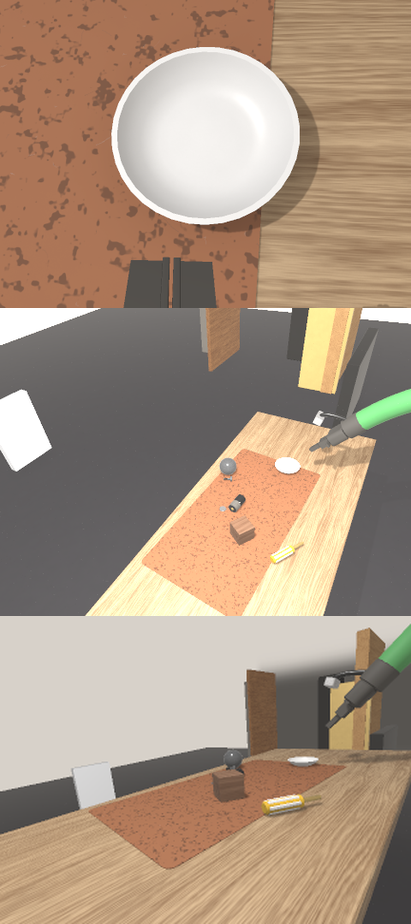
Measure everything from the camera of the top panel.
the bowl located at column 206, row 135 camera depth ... 24.3 cm
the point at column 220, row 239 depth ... 23.1 cm
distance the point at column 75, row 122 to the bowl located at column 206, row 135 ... 7.6 cm
